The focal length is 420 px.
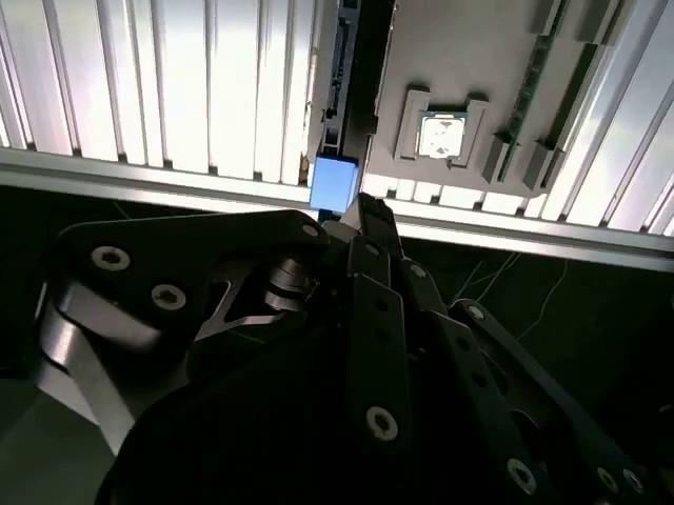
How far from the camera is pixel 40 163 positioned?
1.208 ft

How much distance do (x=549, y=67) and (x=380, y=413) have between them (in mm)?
326

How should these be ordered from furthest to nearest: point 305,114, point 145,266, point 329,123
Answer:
1. point 305,114
2. point 329,123
3. point 145,266

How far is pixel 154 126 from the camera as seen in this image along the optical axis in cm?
34.9

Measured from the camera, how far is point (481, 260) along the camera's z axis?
1.388 meters

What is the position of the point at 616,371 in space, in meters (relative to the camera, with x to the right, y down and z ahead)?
(1.130, 0.489, 1.658)

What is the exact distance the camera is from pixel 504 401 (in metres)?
0.083

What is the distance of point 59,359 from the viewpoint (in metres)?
0.078

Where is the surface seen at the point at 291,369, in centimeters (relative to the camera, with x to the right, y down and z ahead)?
(-0.8, 2.2, 7.8)

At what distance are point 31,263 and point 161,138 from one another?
136.3 centimetres

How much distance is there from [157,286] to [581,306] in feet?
5.554

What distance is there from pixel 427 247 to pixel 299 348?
1.311 m

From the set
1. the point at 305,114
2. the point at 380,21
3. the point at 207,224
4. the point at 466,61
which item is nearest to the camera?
the point at 207,224

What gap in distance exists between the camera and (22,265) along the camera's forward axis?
139.1 centimetres

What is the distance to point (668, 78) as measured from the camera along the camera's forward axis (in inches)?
12.50

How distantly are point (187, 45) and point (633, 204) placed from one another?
40.2 centimetres

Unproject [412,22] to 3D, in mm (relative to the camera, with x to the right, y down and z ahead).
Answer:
(55, -164, 296)

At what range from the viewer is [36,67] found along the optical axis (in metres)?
0.327

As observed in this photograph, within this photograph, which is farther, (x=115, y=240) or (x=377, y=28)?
(x=377, y=28)

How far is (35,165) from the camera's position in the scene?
0.370 metres

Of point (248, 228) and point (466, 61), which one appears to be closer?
point (248, 228)

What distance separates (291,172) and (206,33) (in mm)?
124

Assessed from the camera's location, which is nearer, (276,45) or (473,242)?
(276,45)
